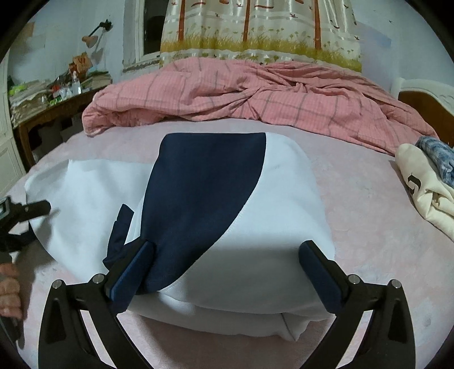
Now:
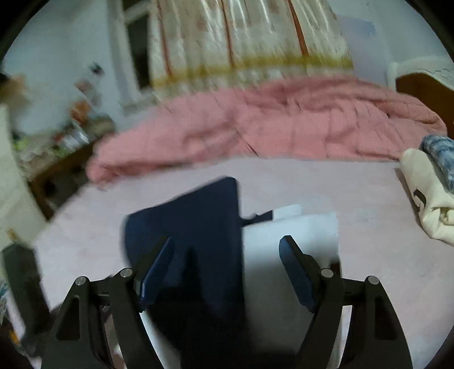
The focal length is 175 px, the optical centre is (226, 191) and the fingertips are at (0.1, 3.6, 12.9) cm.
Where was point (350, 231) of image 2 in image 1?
[352, 192]
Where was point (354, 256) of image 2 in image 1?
[357, 213]
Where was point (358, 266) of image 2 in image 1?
[362, 221]
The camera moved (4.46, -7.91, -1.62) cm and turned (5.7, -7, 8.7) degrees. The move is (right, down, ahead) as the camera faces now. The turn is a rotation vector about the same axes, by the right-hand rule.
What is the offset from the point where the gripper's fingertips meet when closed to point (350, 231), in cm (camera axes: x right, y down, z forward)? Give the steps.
Match in image 1: (352, 192)
Lens distortion: too large to triangulate
Depth ≈ 23.2 cm
Right of the camera ≈ 20.6 cm
Down from the camera ≈ 6.6 cm
From the fingertips = (right, down, depth) - fingertips = (20.6, 6.6, 23.2) - (0.1, 3.6, 12.9) = (20.5, 3.0, 10.3) cm
Would the fingertips close on that exact spot? no
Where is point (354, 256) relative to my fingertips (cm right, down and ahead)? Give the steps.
Match in image 1: (357, 213)
Lens distortion: too large to triangulate
Depth ≈ 19.2 cm
Right of the camera ≈ 18.7 cm
Down from the camera ≈ 9.5 cm
From the fingertips = (right, down, depth) - fingertips = (18.7, 9.5, 19.2) - (0.1, 3.6, 12.9) = (18.6, 5.9, 6.3) cm
Would the fingertips close on that exact spot? no
